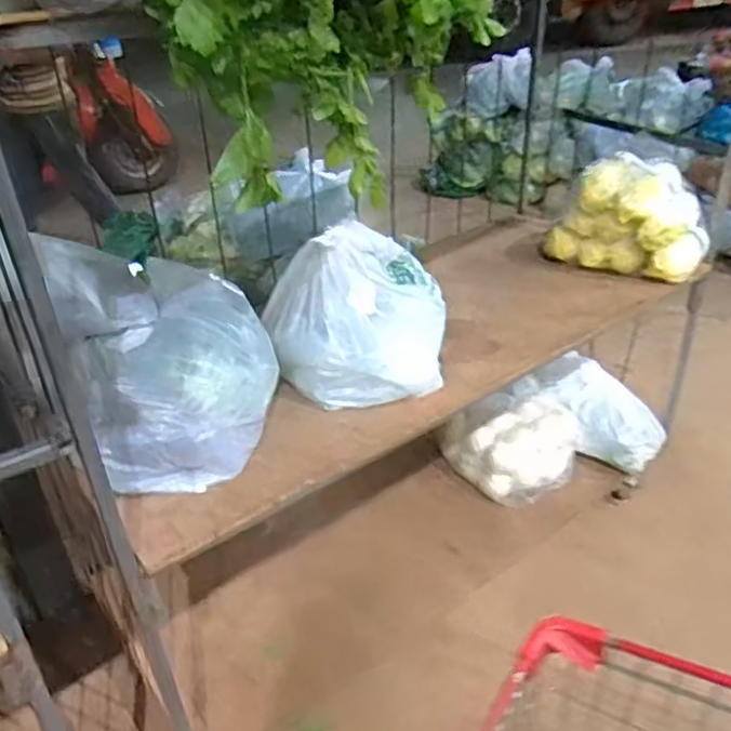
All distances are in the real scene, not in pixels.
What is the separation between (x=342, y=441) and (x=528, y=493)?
84.3 cm

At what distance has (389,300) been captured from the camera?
1300 millimetres

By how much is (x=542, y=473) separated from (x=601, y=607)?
49.2cm

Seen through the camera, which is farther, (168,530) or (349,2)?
(168,530)

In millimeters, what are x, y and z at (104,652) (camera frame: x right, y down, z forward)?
(-616, 677, 1617)

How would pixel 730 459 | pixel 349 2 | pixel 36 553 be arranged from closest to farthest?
pixel 349 2 < pixel 36 553 < pixel 730 459

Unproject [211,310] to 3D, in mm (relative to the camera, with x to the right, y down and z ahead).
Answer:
(-260, -92, 1156)

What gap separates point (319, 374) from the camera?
121.0 centimetres

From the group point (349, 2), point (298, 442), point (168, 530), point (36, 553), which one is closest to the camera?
point (349, 2)

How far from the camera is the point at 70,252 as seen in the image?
1125mm

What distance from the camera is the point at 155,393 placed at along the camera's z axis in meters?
1.014

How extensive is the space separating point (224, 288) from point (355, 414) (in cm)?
31.9

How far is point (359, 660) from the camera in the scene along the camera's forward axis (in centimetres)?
150.9

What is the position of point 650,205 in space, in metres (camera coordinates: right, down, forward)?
(0.655, -0.367, 1.577)

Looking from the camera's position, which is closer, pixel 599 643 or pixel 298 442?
pixel 599 643

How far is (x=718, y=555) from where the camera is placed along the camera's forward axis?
1936mm

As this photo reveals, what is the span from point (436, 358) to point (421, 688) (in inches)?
29.64

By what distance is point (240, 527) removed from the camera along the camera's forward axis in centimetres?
99.8

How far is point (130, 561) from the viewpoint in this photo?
0.910m

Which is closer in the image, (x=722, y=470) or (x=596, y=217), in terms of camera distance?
(x=596, y=217)

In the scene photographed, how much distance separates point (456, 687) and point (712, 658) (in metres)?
0.822

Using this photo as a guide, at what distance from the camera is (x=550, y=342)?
4.832 ft

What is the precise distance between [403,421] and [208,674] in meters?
0.676
